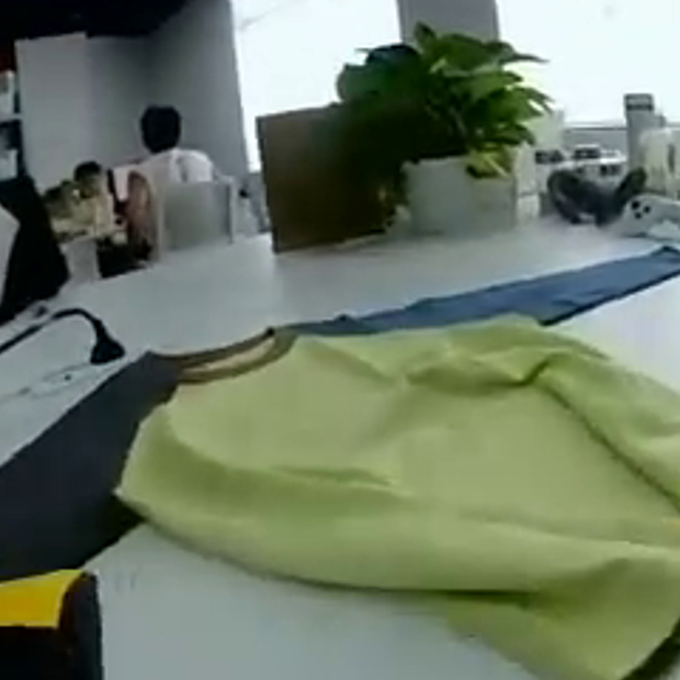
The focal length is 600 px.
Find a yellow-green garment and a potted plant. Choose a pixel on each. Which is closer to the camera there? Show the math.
Yellow-green garment: pixel (494, 474), depth ≈ 27.1 cm
Potted plant: pixel (437, 109), depth ≈ 95.1 cm
Compare the depths: 27.1 < 95.1
Closer: yellow-green garment
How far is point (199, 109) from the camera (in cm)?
465.8
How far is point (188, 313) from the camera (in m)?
0.695
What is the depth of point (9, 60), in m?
4.005
